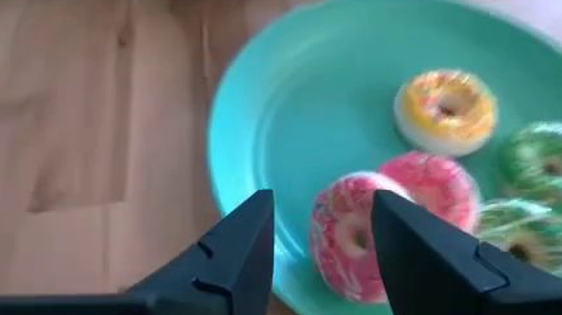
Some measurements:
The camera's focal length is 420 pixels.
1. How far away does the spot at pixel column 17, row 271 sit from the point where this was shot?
7.4 inches
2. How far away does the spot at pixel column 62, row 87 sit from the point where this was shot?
9.5 inches
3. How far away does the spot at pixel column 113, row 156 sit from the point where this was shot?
8.6 inches
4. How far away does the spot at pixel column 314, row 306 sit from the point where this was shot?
6.2 inches
